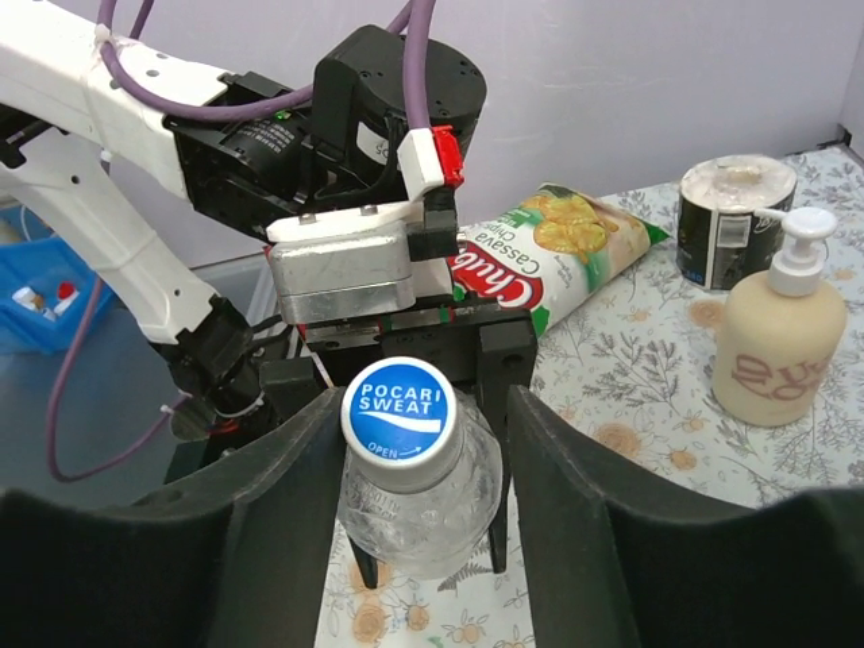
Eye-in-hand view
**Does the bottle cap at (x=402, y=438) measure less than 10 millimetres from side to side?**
No.

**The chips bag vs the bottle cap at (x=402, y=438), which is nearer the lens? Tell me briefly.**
The bottle cap.

